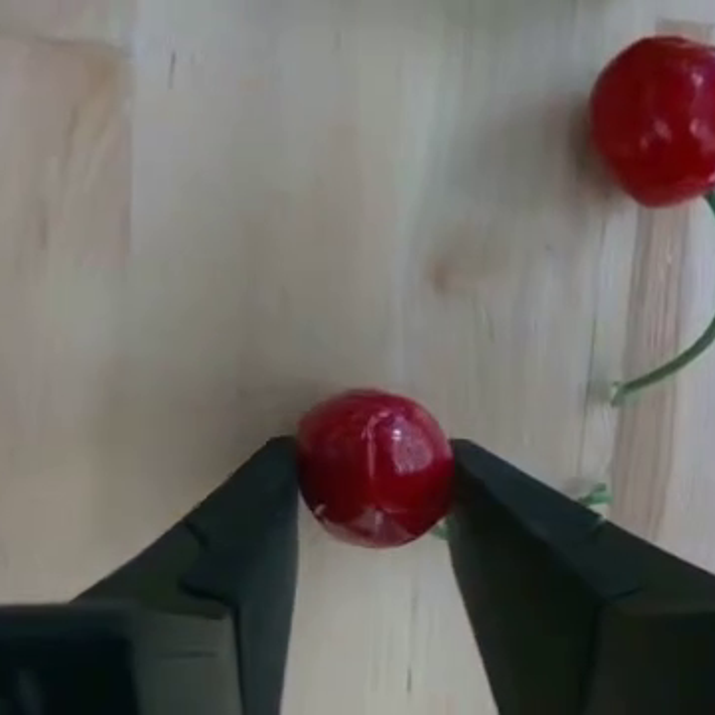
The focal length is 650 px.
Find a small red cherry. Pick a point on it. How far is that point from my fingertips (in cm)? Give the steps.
Where the fingertips would meet: pixel (389, 469), depth ≈ 10.9 cm
Small red cherry: pixel (374, 467), depth ≈ 9.3 cm
Ahead = object depth - fingertip depth = 9.3 - 10.9 = -1.6 cm
Right of the fingertips ≈ -0.4 cm
Down from the fingertips ≈ -0.3 cm
Total distance = √(ahead² + right² + down²) = √((-1.6)² + (-0.4)² + (-0.3)²) = 1.7 cm
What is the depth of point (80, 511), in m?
0.109
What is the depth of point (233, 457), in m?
0.110
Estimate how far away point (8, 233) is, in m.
0.103
